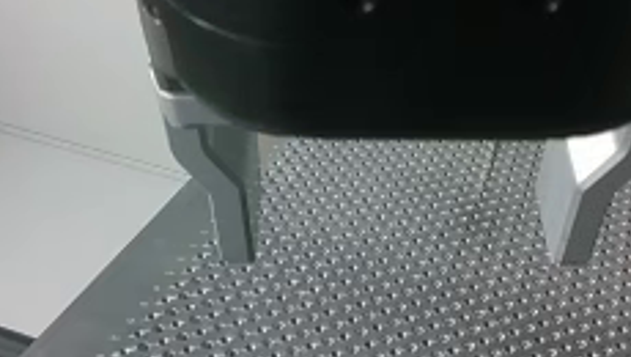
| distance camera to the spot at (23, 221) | 200 cm. |
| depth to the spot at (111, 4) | 192 cm. |
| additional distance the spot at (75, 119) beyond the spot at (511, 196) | 135 cm. |
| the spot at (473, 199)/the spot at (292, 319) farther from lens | The spot at (473, 199). |
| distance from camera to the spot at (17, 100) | 219 cm. |
